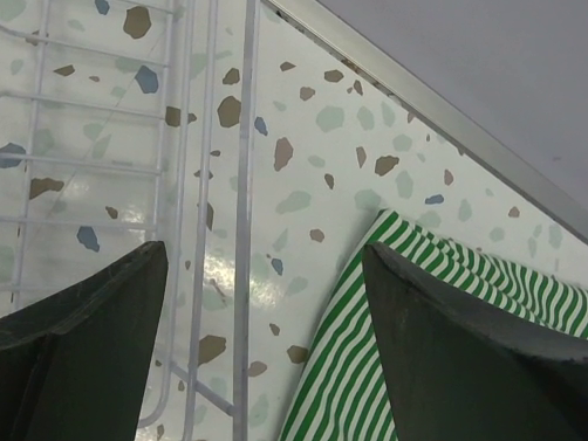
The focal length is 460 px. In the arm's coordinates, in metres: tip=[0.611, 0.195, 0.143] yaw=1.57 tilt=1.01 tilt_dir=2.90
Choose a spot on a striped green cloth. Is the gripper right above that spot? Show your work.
Striped green cloth: pixel (340, 420)
Going straight down, the gripper lands at: (189, 244)
Offset right in the image: about 0.089 m
Offset up in the image: about -0.105 m
Image right, in the arm's axes = (cos(yaw), sin(yaw)) = (cos(1.57), sin(1.57)) = (0.001, 1.000)
Image up, in the arm's axes = (-sin(yaw), cos(yaw)) = (-1.000, 0.001)
Move = offset right * image right + offset up * image up = 0.089 * (0.001, 1.000) + (-0.105) * (-1.000, 0.001) = (0.105, 0.089) m
New position = tip + move = (0.611, 0.195) + (0.105, 0.089) = (0.716, 0.284) m
Distance to move = sqrt(0.105^2 + 0.089^2) = 0.138 m
Lined up (within 0.02 m)? 0.138 >= 0.02, so no
